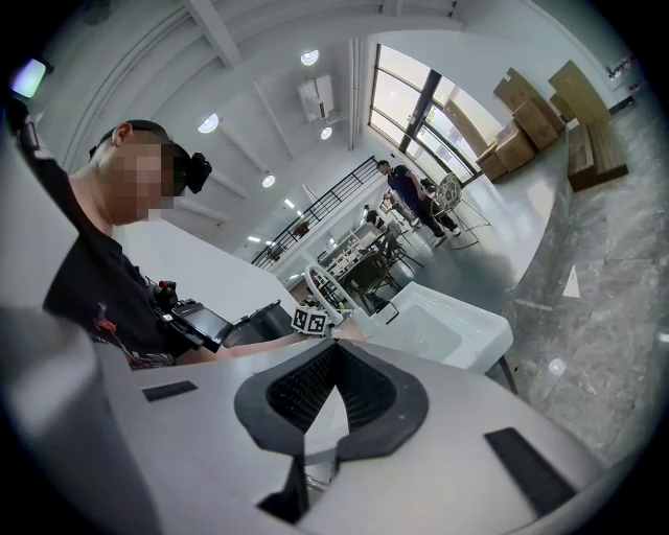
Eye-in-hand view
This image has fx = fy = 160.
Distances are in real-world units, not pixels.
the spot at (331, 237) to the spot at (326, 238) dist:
0.22 m
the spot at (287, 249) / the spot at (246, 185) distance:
2.78 m
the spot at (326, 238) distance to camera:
6.23 m
